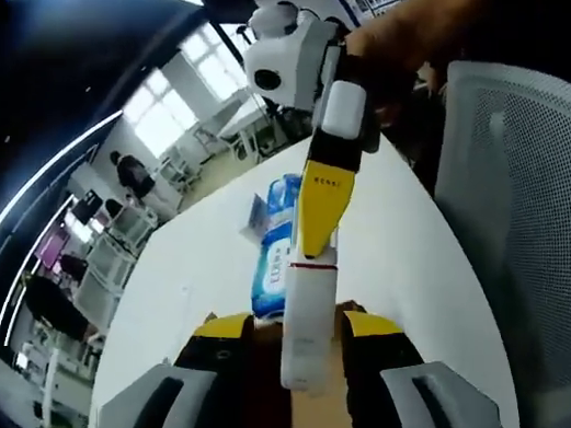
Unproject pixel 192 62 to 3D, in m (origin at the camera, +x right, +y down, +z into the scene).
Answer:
(-2.069, -3.244, 3.930)

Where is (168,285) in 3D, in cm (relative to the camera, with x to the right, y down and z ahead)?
(-36.3, 21.8, 62.3)

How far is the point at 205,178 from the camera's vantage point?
4270mm

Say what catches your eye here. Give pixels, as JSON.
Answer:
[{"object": "white mesh office chair", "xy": [548, 204]}]

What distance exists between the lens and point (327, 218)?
0.379ft

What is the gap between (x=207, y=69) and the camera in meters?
4.07

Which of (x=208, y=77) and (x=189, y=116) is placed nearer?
(x=208, y=77)

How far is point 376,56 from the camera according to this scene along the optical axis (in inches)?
5.41

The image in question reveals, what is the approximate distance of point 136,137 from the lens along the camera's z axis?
4.73m

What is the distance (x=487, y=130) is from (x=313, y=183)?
247mm

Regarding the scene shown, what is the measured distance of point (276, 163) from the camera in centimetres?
75.7

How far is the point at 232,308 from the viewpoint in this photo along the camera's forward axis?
0.41m

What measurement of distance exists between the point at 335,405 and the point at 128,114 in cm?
639.1

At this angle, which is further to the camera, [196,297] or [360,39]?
[196,297]

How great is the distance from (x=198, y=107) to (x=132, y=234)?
3.25m

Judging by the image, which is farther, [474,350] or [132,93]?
[132,93]

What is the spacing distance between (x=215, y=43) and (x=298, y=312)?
5297mm

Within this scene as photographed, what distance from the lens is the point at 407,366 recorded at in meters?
0.06
